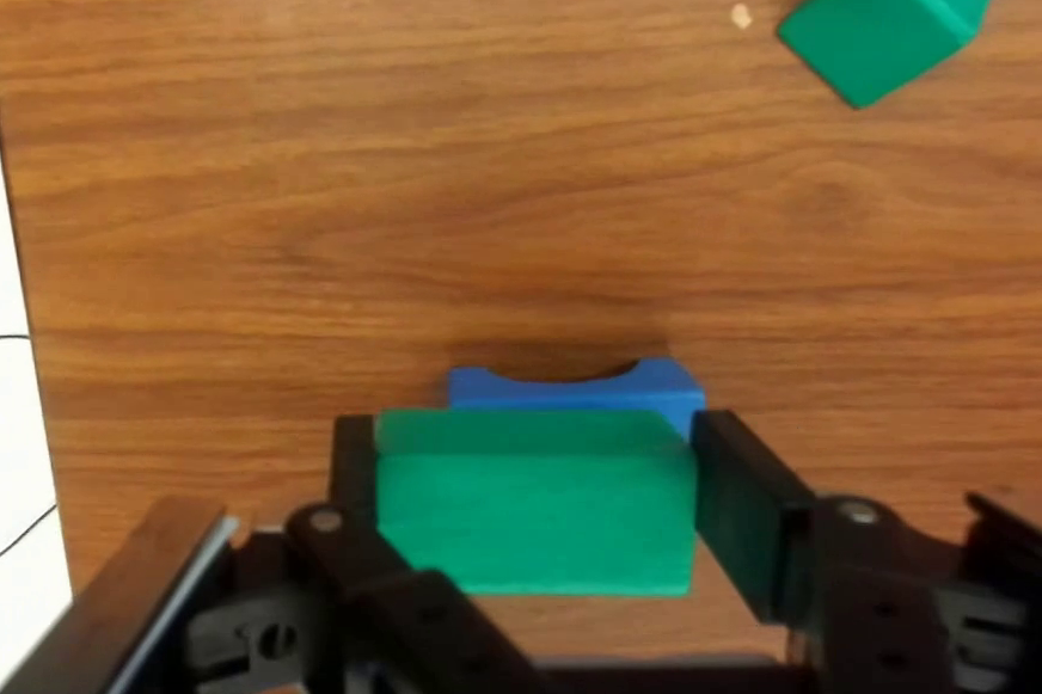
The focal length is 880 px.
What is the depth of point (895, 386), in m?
0.227
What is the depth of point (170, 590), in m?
0.104
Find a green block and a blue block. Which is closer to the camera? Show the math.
Green block: at (534, 499), depth ≈ 16.4 cm
Blue block: at (651, 388), depth ≈ 20.5 cm
Compare the depths: 16.4 < 20.5
Closer to the camera: green block
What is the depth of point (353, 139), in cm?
22.1
